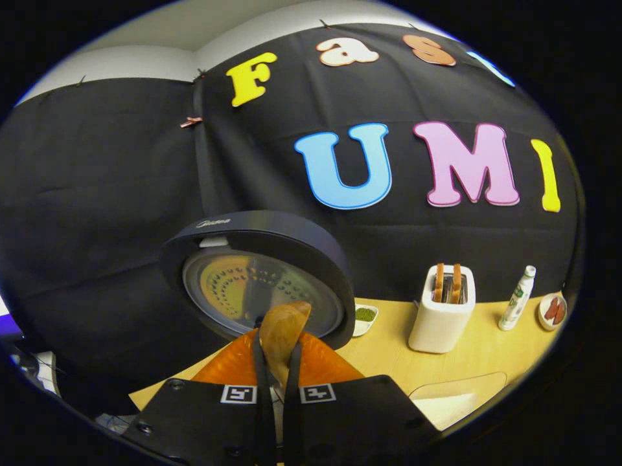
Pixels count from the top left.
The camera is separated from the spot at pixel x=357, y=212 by 0.69 m.
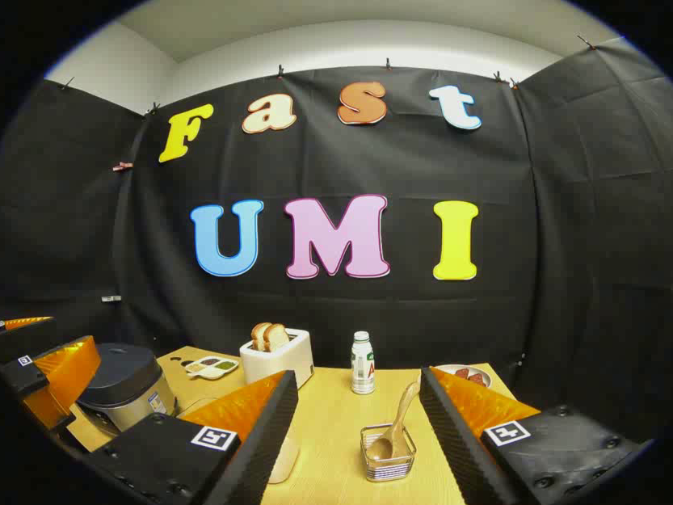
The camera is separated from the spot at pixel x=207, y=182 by 0.96 m.
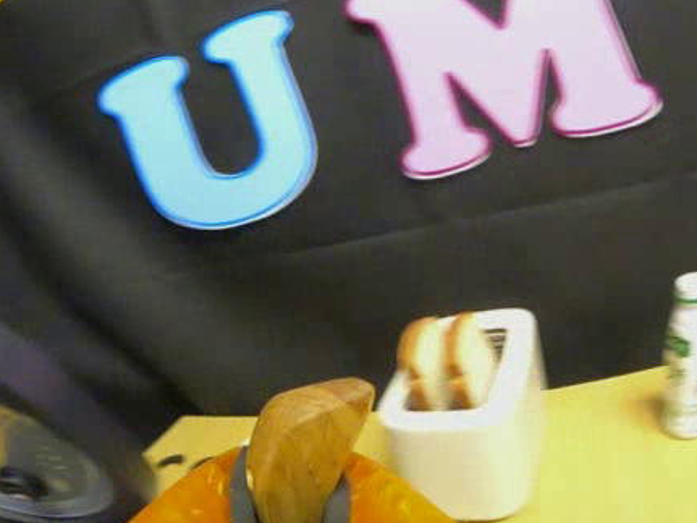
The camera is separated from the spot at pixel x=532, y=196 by 0.67 m.
